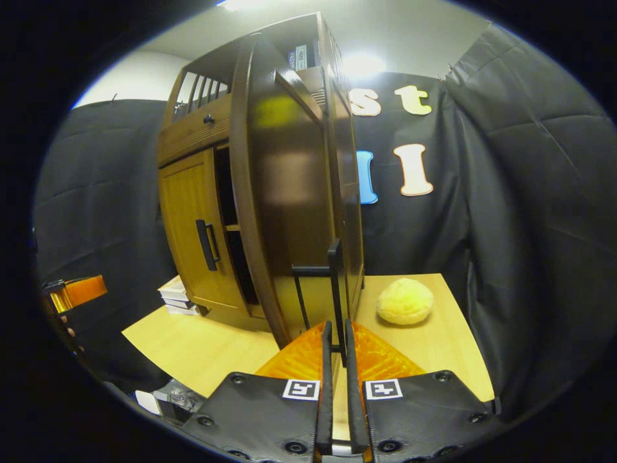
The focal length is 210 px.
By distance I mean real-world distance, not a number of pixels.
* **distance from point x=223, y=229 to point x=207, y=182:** 134 millimetres.
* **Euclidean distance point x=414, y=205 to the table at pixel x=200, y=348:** 1119 millimetres.
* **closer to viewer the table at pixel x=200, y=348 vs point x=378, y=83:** The table at pixel x=200, y=348.
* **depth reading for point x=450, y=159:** 800 millimetres.
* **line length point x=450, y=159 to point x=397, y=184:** 326 millimetres.
